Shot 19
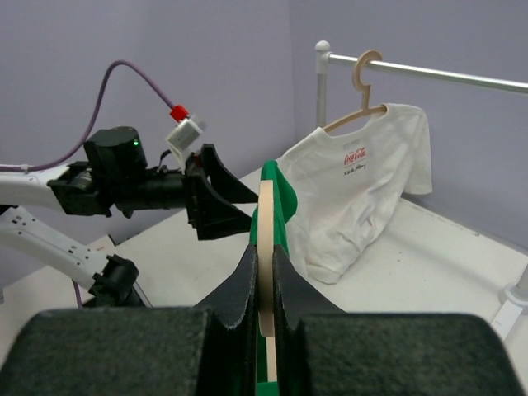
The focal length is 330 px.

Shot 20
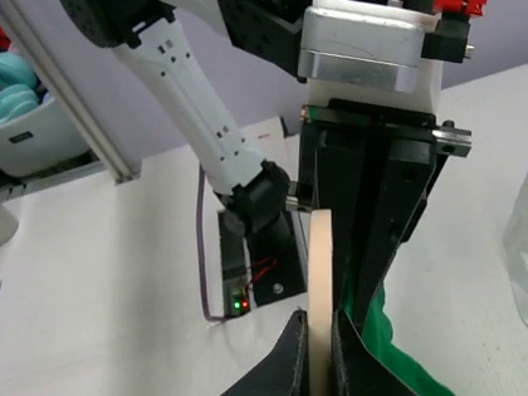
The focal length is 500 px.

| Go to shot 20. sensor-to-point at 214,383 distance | 60 centimetres. |
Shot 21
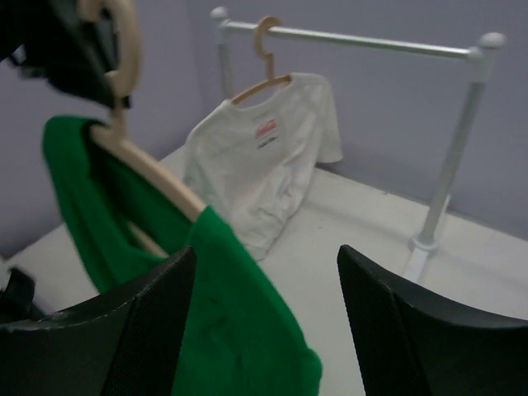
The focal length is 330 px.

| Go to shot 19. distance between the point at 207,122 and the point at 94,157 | 59 centimetres. |
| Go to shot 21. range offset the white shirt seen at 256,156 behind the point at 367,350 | 61 centimetres. |
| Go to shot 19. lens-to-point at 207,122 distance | 98 centimetres. |
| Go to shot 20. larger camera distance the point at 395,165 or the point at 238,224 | The point at 238,224. |
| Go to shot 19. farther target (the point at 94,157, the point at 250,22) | The point at 250,22. |
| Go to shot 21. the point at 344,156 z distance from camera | 94 centimetres. |
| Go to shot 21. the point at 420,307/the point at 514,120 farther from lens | The point at 514,120. |
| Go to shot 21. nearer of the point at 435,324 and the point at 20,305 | The point at 435,324. |
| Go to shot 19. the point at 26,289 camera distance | 80 centimetres. |
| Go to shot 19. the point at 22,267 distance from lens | 82 centimetres. |
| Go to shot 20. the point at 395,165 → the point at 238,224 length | 44 centimetres. |
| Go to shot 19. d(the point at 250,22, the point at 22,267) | 90 centimetres. |
